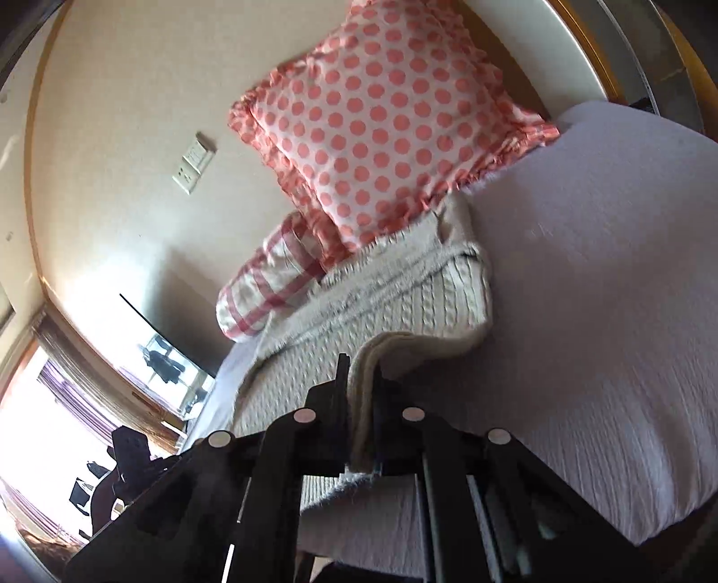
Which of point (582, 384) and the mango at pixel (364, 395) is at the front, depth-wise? not visible
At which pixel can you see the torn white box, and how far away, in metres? no torn white box visible
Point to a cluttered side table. no cluttered side table visible
